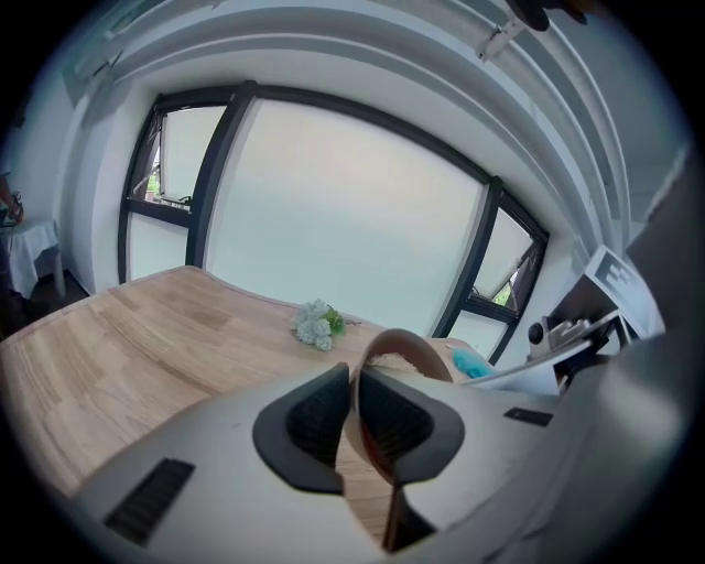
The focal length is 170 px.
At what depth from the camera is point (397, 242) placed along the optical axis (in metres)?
0.919

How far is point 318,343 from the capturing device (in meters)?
0.378

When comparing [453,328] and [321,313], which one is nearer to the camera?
[321,313]

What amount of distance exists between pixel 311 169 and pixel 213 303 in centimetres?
77.0

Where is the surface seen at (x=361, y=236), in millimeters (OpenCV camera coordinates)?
(56, -232, 887)

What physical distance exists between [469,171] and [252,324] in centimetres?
136.6

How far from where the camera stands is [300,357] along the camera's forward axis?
34.4cm

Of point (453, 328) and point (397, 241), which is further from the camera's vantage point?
point (453, 328)

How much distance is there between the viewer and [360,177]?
0.807 m

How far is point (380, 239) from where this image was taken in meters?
0.903

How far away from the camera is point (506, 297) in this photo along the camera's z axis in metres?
1.320

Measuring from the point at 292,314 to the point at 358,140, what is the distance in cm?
93.1

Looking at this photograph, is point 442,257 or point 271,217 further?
point 442,257

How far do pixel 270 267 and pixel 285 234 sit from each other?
0.670ft

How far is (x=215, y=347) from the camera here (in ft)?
0.872

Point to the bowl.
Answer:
(407,351)

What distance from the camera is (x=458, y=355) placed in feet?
1.710

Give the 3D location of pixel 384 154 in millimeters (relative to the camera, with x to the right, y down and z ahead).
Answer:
(186, -688, 786)
